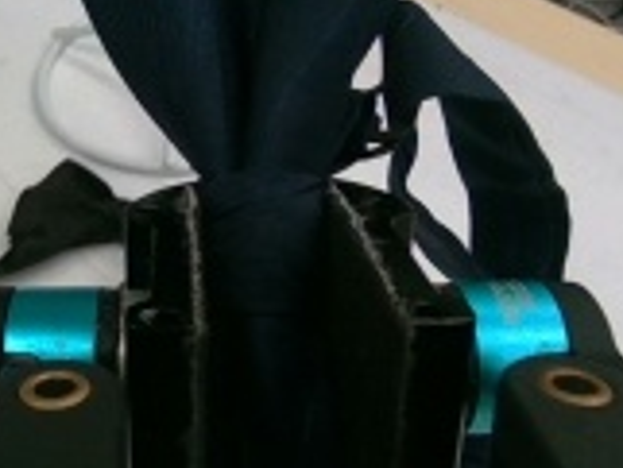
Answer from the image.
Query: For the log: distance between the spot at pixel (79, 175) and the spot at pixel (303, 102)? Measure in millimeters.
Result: about 240 millimeters
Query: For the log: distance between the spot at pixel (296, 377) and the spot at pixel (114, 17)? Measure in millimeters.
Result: about 56 millimeters
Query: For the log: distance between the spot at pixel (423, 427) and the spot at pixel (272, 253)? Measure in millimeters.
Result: about 31 millimeters
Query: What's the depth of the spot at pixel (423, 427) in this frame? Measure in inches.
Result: about 3.2 inches
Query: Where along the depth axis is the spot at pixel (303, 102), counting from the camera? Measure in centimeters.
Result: about 11.4 centimeters
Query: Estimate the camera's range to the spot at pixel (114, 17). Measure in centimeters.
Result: about 11.5 centimeters
